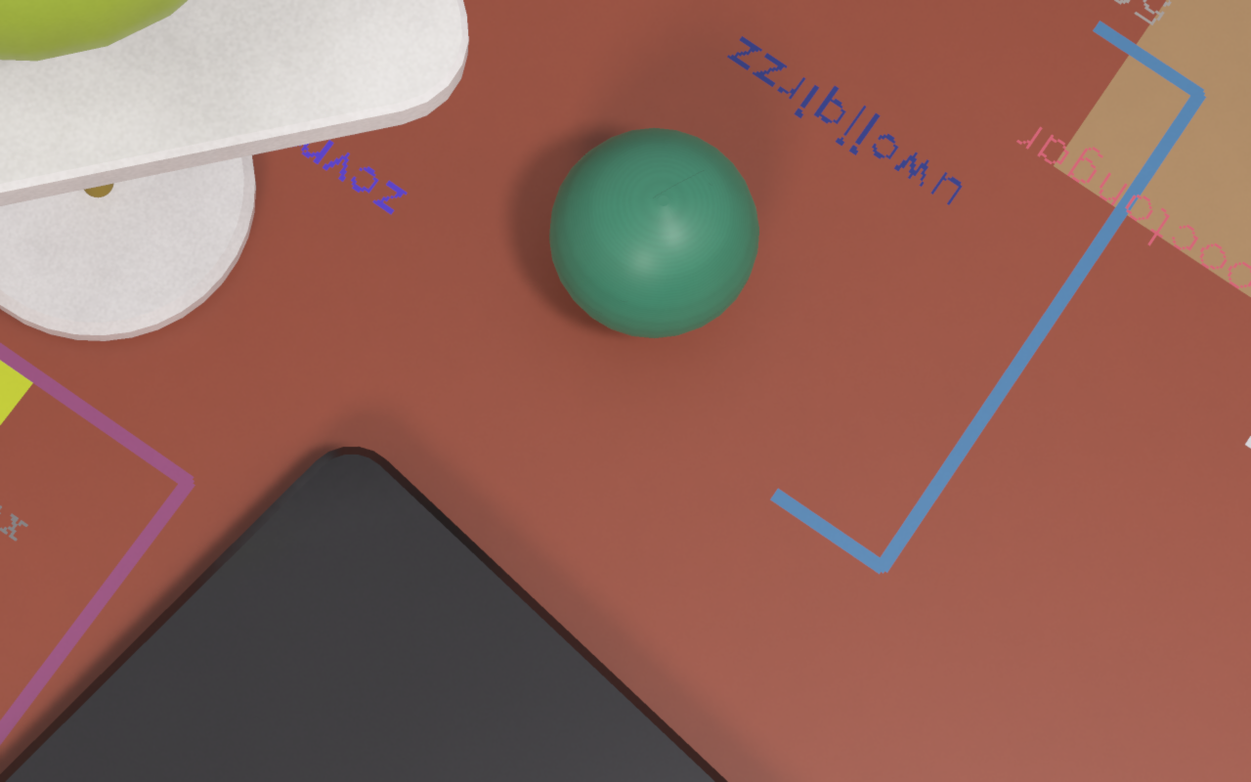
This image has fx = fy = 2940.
[request] 80 millimeters wide hole, the ball pass or not
[reply] Yes
[request] Work out how far the ball is from the camera's viewpoint. Report lengths in millimetres. Leave out the unit.
[reply] 539
